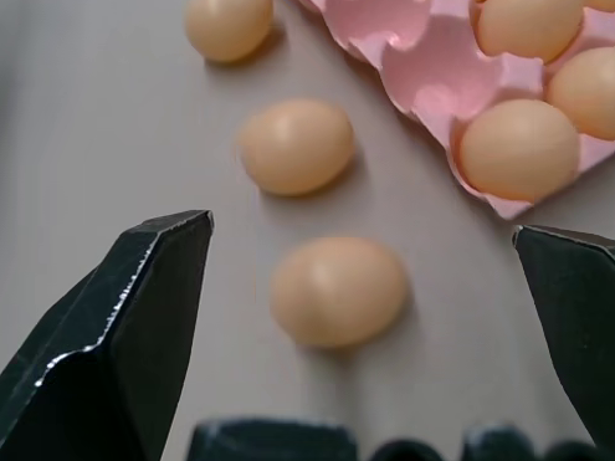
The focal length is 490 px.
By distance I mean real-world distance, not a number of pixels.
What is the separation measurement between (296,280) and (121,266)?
9.5 cm

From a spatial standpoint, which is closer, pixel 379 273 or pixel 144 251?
pixel 144 251

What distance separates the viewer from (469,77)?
7.91 inches

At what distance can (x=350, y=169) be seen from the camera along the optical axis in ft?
0.712

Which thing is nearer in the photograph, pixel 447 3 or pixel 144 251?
pixel 144 251

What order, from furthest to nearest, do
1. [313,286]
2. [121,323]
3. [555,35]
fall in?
[555,35], [313,286], [121,323]

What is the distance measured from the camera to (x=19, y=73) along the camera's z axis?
278 mm

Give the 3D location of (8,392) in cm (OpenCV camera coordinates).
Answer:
(-3.3, 1.8, 5.6)

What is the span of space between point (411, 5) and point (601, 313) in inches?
7.70

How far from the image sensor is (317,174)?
0.190 m

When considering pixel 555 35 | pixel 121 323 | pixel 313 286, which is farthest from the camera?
pixel 555 35

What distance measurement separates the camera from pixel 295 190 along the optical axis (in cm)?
19.4

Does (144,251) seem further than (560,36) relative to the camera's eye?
No

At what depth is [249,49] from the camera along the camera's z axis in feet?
0.793

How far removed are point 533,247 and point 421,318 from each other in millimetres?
88

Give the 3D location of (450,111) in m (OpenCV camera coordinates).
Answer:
(0.061, -0.051, 0.203)

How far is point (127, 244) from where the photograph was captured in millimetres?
73

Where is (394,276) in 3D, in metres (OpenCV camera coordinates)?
(0.029, 0.015, 0.162)

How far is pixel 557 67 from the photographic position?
19.5 cm

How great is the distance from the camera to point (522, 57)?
191mm
